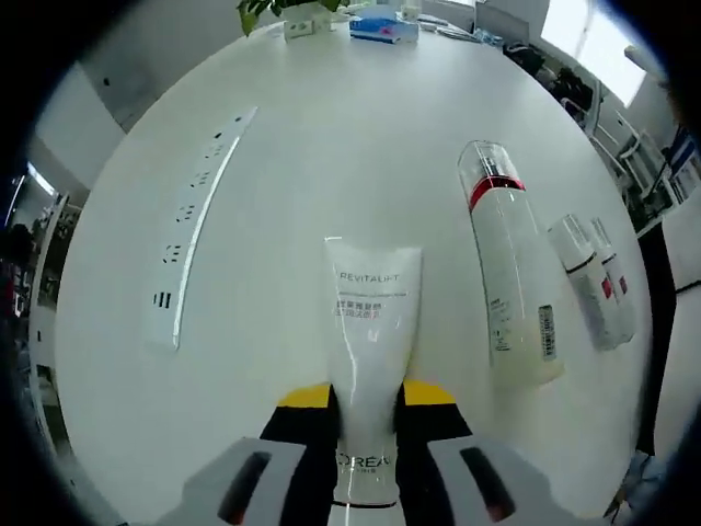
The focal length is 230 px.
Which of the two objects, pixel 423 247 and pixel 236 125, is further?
pixel 236 125

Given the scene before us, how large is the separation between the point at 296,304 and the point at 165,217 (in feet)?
0.593

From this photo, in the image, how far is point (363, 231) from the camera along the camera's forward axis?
0.152 meters

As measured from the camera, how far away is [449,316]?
13.4 centimetres

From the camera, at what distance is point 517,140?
18.5cm

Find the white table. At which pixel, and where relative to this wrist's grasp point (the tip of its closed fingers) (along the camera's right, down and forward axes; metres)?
(329, 132), offset (-0.027, -0.188, 0.061)

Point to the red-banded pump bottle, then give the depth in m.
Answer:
(509, 269), 0.110 m

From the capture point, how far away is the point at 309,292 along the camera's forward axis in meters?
0.141

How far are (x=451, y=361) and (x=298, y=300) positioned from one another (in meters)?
0.101

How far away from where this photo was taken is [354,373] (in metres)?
0.110

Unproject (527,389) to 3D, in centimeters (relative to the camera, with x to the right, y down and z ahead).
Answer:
(11.5, 7.7, 11.5)

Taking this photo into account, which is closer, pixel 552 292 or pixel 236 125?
pixel 552 292

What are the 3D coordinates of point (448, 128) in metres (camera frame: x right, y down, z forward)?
(0.088, -0.151, 0.186)

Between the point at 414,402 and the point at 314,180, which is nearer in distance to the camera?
the point at 414,402

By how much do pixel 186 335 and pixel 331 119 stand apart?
234mm

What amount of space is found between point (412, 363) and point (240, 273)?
127mm

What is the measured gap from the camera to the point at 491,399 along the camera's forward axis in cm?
11.7

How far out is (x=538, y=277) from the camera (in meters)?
0.100

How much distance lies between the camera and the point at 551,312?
0.091 meters
